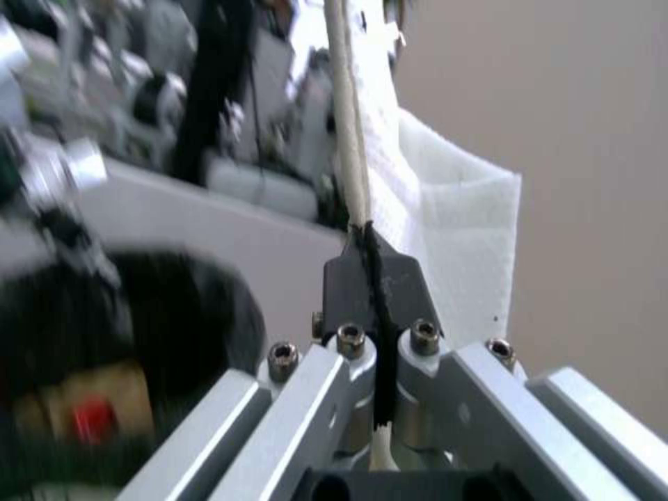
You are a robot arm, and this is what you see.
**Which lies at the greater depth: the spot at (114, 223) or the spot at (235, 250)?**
It would be the spot at (235, 250).

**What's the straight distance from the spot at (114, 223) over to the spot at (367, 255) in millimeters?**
Approximately 786 millimetres.

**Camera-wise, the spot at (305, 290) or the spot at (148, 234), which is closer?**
The nearer one is the spot at (148, 234).

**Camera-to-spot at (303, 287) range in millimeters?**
About 1052 millimetres.

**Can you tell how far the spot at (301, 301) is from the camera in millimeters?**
Close to 1063 millimetres.

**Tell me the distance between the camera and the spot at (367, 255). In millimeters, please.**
The camera is 134 millimetres from the spot at (367, 255).

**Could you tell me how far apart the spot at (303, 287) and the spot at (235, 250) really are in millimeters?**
Looks like 235 millimetres.

